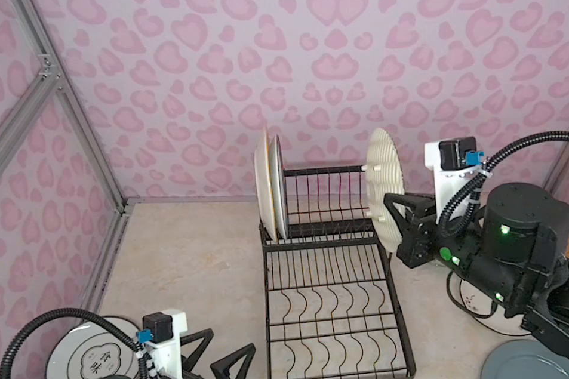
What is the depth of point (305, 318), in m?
0.972
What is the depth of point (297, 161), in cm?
117.3
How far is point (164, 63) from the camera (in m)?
0.965
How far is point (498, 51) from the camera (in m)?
0.951
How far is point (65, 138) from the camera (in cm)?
102.3
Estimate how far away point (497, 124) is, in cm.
109.6
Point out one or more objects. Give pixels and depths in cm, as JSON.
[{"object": "white plate orange sunburst", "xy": [282, 210], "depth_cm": 92.4}, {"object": "star plate yellow rim", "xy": [263, 162], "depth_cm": 72.5}]
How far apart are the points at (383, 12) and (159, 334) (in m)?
0.749
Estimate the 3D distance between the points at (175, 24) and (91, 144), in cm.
38.0
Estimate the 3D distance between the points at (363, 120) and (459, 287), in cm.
45.7
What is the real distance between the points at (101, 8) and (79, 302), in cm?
65.6
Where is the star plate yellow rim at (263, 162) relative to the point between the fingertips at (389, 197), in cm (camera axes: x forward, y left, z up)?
14.2, 18.0, 6.9
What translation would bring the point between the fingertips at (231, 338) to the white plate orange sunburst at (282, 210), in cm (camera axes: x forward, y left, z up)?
26.0, -5.9, 20.6
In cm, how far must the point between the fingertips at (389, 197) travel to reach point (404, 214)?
3.1
